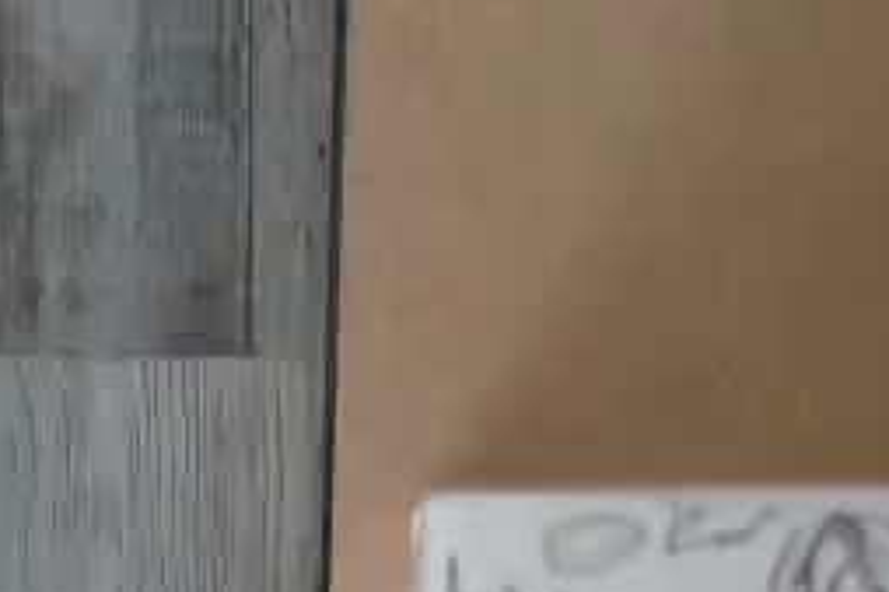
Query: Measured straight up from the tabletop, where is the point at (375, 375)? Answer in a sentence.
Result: The point at (375, 375) is 0.0 inches above the tabletop.
